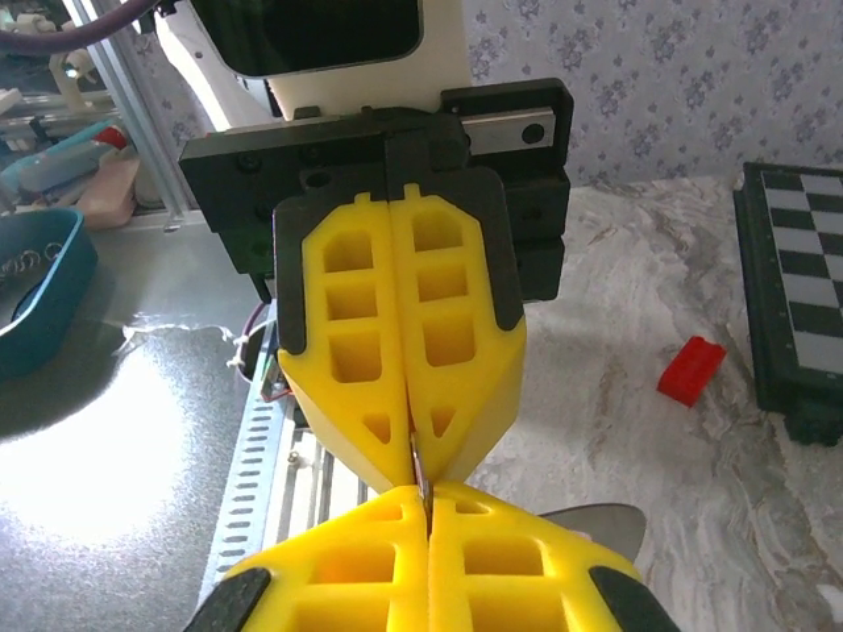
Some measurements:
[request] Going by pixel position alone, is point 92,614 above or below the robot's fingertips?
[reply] Below
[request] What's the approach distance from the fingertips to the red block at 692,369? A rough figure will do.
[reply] ~12 inches
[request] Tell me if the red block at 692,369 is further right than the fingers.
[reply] Yes
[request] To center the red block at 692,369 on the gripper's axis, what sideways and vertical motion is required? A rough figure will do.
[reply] 9 inches to the right, 6 inches down
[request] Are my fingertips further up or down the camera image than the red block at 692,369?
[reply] Down
